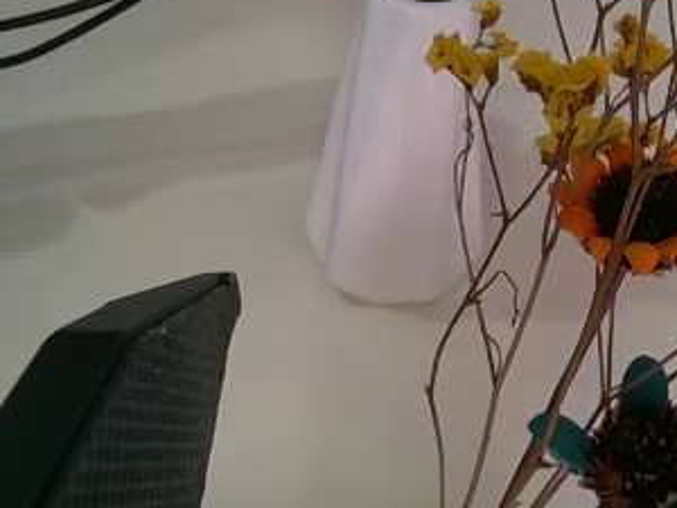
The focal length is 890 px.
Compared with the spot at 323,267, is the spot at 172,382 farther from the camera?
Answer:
No.
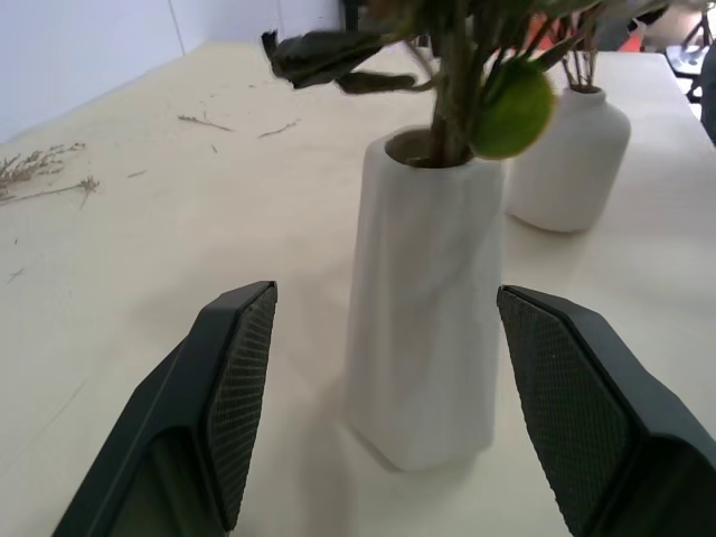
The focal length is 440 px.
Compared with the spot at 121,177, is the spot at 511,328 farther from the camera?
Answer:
No.
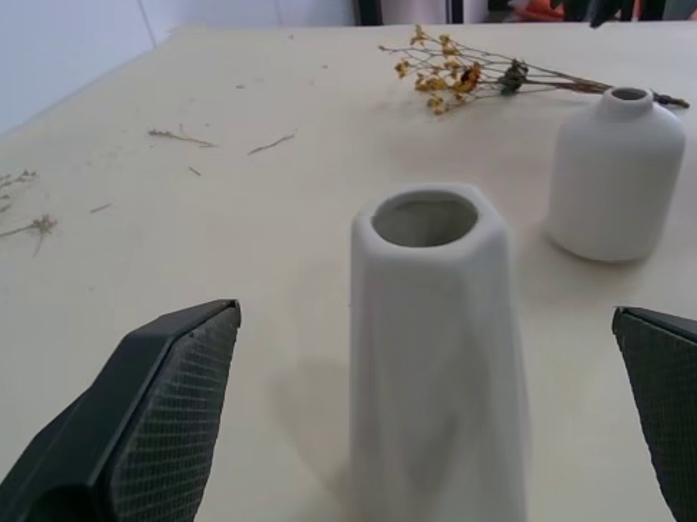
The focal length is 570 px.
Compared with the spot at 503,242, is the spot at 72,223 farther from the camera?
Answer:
Yes.
